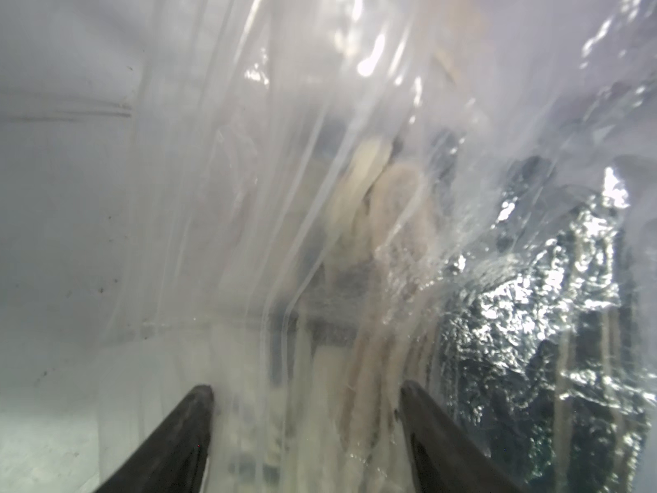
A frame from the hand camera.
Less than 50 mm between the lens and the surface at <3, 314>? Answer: Nope.
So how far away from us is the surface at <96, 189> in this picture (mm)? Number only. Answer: 118
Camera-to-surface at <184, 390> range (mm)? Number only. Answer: 140
